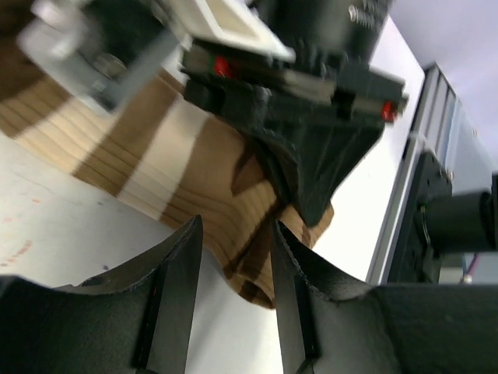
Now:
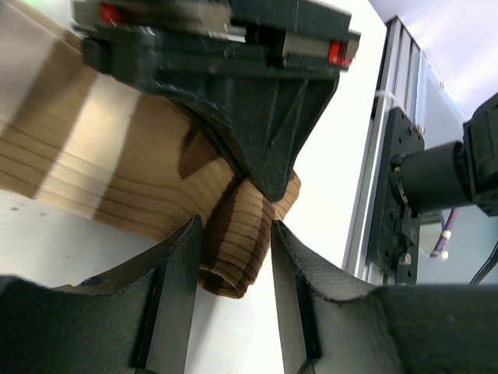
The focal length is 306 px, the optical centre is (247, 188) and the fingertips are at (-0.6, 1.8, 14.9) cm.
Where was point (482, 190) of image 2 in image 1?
out of view
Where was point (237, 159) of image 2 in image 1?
[290, 188]
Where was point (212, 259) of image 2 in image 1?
[255, 272]
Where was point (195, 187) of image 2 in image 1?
[243, 204]
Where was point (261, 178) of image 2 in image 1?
[305, 205]
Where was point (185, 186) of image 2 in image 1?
[235, 202]
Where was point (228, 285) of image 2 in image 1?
[263, 296]
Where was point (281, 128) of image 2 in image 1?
[330, 165]
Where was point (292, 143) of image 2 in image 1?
[334, 178]
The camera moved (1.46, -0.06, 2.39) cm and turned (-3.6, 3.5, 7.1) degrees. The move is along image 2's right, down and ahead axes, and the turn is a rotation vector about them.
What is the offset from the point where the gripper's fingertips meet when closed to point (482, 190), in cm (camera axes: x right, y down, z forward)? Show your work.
In image 1: out of view, so can't triangulate
Estimated depth ≈ 24.0 cm
Right of the camera ≈ 18.7 cm
Down from the camera ≈ 0.1 cm
Offset = (right, down, depth) − fingertips = (18.7, 0.1, 24.0) − (-0.6, 1.8, 14.9) = (19.3, -1.7, 9.1) cm
If I closed now, would that point be between the fingertips? no
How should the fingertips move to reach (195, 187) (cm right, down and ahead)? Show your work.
In image 1: (243, 204)
Lens distortion: small
Without the rotation = (243, 204) rotated by (3.6, -3.5, -7.1) degrees = (225, 186)
Disparity in x = 225 − 195 = 30 px
Pixels from centre = 225 − 247 = -22 px
Depth = (focal length × move right − pixels from centre × move ahead) / disparity = (306 × 1.46 − (-22) × 2.39) / 30 = (446.76 − (-52.58)) / 30 = 499.34 / 30 = 16.6 cm
Right of the camera = (x − centre x) × depth / focal length = (195 − 247) × 16.6 / 306 = -2.8 cm
Down from the camera = (y − centre y) × depth / focal length = (187 − 188) × 16.6 / 306 = -0.1 cm
Offset = (right, down, depth) − fingertips = (-2.8, -0.1, 16.6) − (-0.6, 1.8, 14.9) = (-2.2, -1.9, 1.7) cm
If I closed now, would that point be between the fingertips? no
